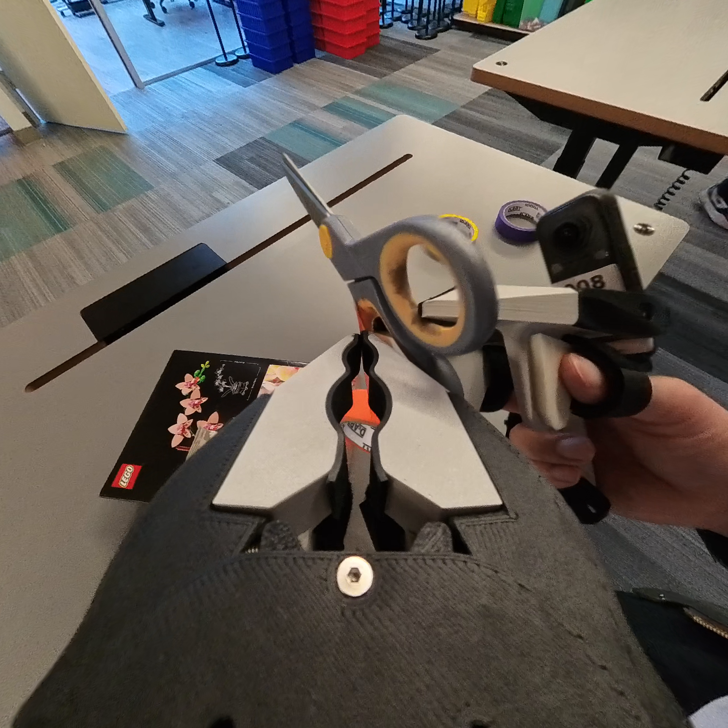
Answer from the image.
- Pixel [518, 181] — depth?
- About 69.5 cm
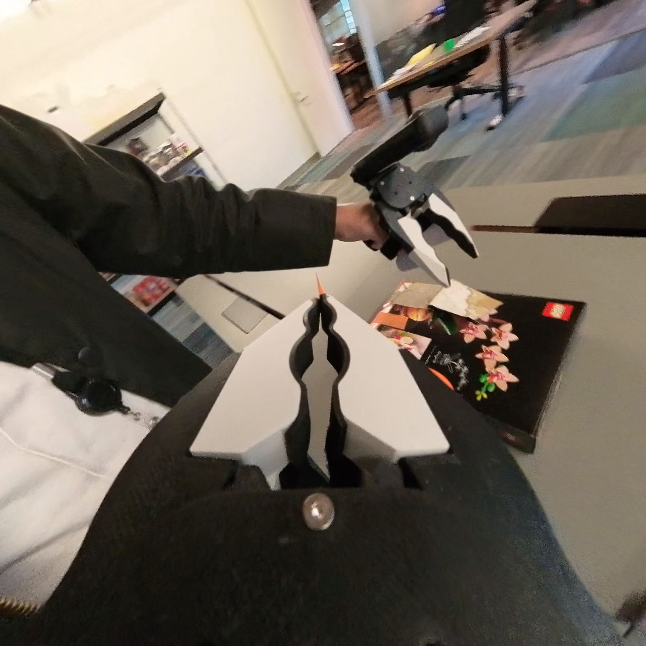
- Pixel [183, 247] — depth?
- About 35.4 cm
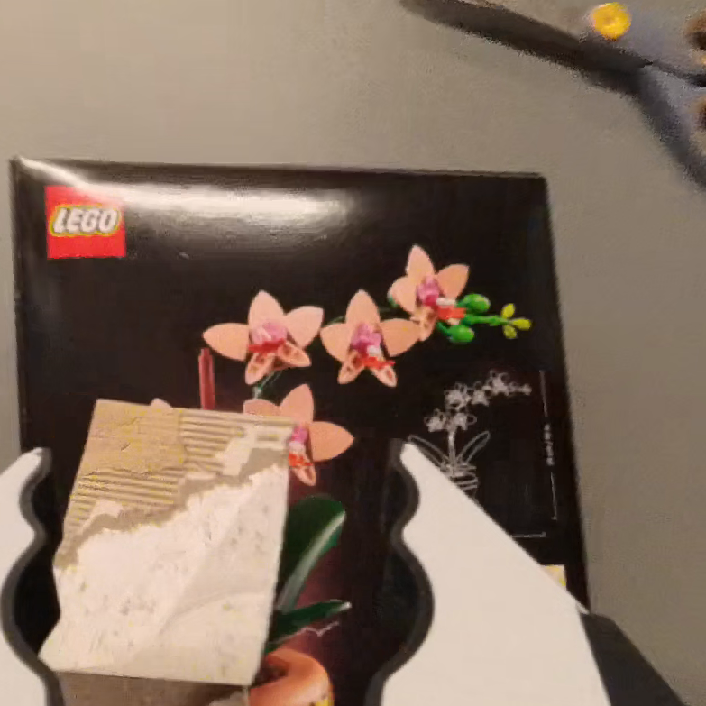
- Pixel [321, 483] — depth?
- About 23.5 cm
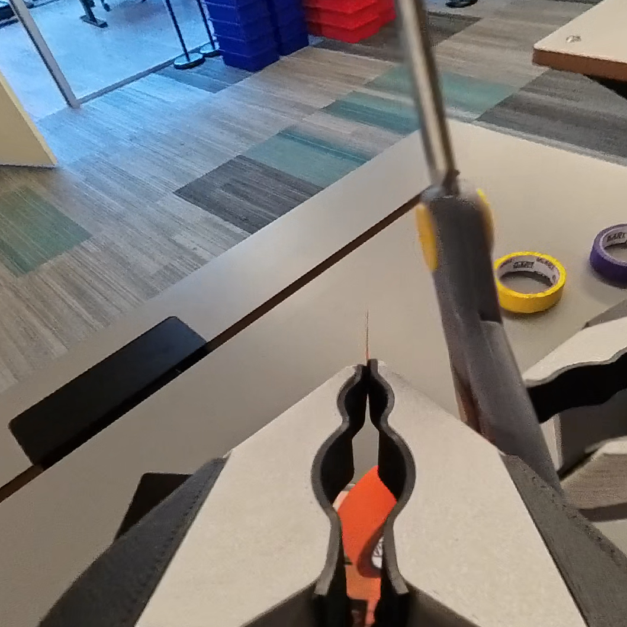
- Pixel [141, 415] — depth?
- About 61.2 cm
